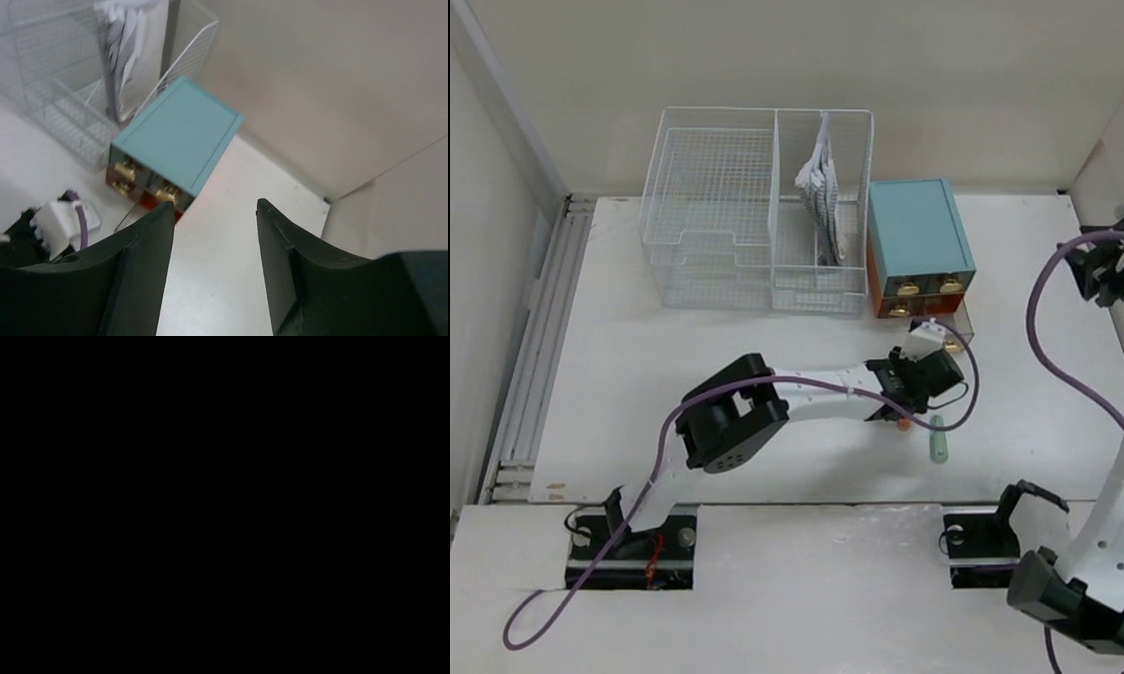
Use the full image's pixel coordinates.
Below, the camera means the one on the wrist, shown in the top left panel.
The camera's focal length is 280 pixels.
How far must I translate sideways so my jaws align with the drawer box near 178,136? Roughly 3.0 in left for the drawer box near 178,136.
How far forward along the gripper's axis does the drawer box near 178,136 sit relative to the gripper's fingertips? Looks like 11.0 in.
